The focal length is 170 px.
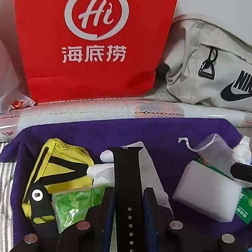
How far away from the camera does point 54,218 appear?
0.13m

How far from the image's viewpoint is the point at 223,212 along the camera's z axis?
0.521 feet

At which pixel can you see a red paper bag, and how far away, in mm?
(98, 24), 207 mm

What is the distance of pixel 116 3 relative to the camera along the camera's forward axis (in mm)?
188

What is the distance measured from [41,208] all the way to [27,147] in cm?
8.5

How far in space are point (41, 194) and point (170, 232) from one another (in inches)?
4.58

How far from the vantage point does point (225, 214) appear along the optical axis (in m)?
0.16

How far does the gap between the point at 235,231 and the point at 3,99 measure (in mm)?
392

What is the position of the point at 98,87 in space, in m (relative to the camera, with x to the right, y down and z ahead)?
(-0.047, -0.066, 0.286)

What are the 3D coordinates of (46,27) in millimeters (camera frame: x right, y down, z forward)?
(-107, -139, 190)

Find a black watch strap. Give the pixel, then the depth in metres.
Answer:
[129, 178], 0.129 metres

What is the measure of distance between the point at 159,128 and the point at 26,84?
0.24 metres

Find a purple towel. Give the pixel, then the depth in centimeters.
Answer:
(131, 134), 23.6 centimeters

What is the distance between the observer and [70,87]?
0.900ft

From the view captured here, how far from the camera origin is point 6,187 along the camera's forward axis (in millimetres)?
173

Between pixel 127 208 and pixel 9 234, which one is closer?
pixel 127 208

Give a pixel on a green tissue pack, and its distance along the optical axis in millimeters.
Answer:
(248, 204), 178 millimeters

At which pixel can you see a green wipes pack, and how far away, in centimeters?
[72, 204], 11.0 centimeters

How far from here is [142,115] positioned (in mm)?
244

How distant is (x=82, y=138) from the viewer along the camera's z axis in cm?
21.8

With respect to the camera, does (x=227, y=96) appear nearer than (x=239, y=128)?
Yes

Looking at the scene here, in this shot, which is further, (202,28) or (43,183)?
(202,28)

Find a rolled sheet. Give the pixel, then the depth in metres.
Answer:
[103,114], 0.232 metres
